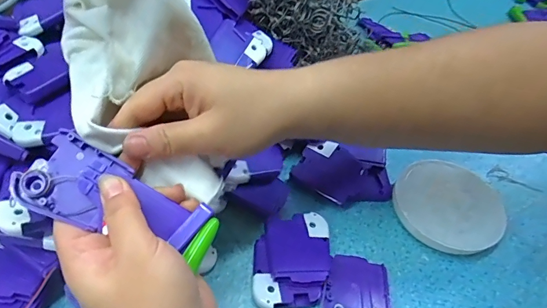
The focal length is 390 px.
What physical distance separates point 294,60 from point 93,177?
25.7 centimetres

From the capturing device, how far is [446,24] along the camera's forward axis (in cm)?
60.1

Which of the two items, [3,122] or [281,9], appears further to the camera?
[281,9]

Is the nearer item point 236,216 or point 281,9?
point 236,216

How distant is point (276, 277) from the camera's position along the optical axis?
0.301 meters

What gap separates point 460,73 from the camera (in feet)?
0.843

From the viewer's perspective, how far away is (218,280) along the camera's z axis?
0.311 metres

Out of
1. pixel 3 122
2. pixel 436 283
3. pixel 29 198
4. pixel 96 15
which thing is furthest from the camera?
pixel 436 283

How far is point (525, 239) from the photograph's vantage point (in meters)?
0.381

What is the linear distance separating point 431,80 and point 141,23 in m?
0.182

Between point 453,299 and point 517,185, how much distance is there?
15.4 centimetres

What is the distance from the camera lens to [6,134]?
0.929 ft

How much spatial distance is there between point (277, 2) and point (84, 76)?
0.234 m

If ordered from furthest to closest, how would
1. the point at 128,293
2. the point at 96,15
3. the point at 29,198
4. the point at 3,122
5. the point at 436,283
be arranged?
1. the point at 436,283
2. the point at 3,122
3. the point at 96,15
4. the point at 29,198
5. the point at 128,293

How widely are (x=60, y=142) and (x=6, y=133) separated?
0.090 metres

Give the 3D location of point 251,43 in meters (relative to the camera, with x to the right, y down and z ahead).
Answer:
(-0.023, -0.106, 0.382)

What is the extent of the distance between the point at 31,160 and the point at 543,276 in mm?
429

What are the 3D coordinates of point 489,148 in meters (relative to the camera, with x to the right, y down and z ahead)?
(0.149, -0.003, 0.299)

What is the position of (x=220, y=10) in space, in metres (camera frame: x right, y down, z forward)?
(-0.056, -0.144, 0.395)

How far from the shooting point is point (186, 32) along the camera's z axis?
0.839 feet

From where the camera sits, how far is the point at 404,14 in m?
0.594

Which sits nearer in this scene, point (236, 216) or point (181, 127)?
point (181, 127)

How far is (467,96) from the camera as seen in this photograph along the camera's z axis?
26.2 cm
